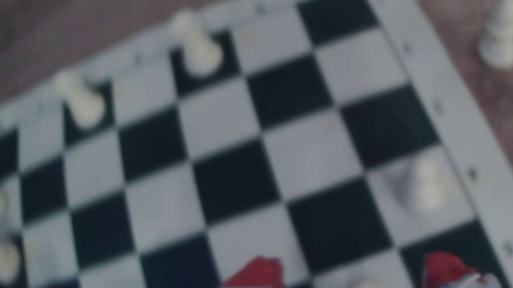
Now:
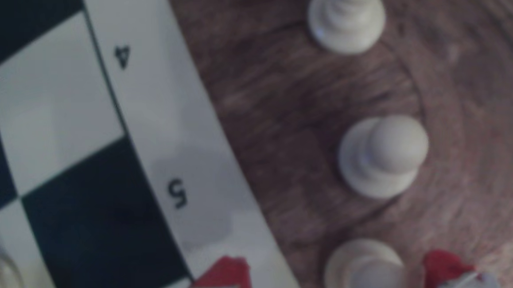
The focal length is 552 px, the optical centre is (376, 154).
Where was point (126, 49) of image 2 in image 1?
[475, 171]
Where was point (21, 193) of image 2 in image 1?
[397, 244]
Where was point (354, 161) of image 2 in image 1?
out of view
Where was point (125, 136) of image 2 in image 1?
[474, 216]
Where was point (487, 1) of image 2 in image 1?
out of view
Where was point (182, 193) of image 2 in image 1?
[511, 247]
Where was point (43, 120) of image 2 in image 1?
[419, 205]
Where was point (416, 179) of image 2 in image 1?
out of view
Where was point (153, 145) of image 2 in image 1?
[495, 223]
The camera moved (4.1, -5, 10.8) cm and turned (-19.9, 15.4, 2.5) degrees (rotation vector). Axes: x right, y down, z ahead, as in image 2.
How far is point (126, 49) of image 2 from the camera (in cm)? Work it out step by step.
In image 1: (475, 171)
Lens distortion: too large to triangulate
Depth: about 12.3 cm
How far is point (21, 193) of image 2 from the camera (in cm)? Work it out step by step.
In image 1: (397, 244)
Lens distortion: too large to triangulate
Depth: about 11.3 cm
